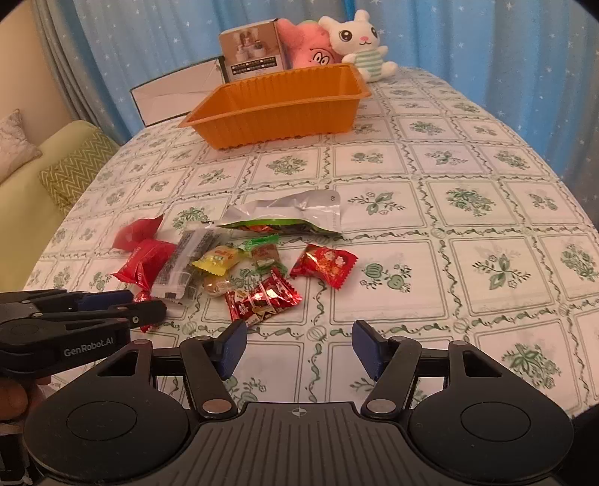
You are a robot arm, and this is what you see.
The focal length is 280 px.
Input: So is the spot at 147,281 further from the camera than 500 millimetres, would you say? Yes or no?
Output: no
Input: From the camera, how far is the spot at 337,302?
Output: ~199 millimetres
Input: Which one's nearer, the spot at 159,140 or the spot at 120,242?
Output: the spot at 120,242
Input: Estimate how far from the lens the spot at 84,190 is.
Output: ~959 millimetres
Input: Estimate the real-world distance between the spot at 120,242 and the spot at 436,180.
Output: ~357 millimetres
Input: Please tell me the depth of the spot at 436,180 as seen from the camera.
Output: ~269 millimetres
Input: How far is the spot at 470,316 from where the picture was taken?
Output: ~168 millimetres
